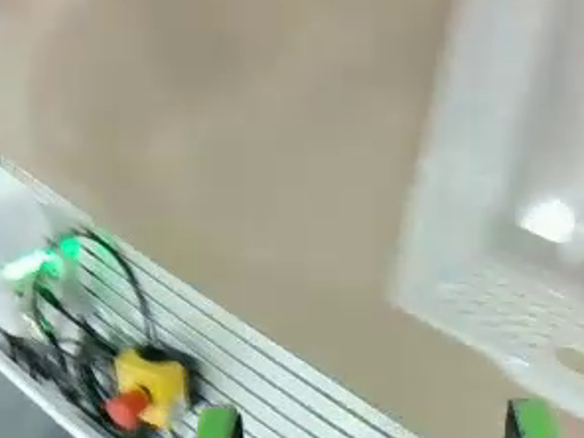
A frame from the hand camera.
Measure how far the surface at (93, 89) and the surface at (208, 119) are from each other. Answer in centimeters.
14.4 centimeters
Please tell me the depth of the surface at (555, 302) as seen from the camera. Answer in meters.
0.373 meters
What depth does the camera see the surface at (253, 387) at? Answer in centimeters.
77.5 centimeters
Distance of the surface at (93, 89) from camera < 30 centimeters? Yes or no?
no
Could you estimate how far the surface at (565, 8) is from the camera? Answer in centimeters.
33.1 centimeters
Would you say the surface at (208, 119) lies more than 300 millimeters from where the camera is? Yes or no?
yes
